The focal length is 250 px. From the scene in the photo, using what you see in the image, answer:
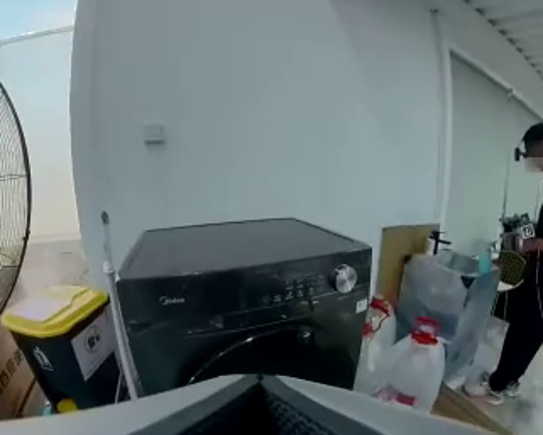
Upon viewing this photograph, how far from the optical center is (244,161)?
1.222 m

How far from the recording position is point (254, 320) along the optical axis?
50.6 centimetres

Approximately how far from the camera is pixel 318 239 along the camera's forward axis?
2.275 ft

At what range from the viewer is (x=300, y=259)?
1.738 feet

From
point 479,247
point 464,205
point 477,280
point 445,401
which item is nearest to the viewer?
point 445,401

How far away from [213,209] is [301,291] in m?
0.773

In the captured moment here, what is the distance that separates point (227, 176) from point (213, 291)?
2.660 ft

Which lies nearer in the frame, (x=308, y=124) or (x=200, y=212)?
(x=200, y=212)

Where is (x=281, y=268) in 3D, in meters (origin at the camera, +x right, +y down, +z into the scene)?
(0.021, 0.103, 0.514)

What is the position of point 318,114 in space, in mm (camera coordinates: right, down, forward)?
(252, -554, 1330)

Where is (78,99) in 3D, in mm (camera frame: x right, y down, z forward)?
(-814, -530, 904)

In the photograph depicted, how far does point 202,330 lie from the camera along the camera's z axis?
1.551ft

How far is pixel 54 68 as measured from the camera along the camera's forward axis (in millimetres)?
1052

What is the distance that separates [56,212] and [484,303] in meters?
2.681

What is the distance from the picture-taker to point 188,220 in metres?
1.162

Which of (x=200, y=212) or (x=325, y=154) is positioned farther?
(x=325, y=154)

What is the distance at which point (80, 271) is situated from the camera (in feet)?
4.086

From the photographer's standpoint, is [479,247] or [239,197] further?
[479,247]

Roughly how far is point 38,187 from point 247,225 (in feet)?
4.041

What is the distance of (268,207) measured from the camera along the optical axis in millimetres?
1300

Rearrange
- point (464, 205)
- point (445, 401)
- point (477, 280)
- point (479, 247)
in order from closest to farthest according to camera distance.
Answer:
point (445, 401) < point (477, 280) < point (464, 205) < point (479, 247)

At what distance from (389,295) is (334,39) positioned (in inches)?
66.74

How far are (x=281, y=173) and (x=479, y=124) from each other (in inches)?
91.61
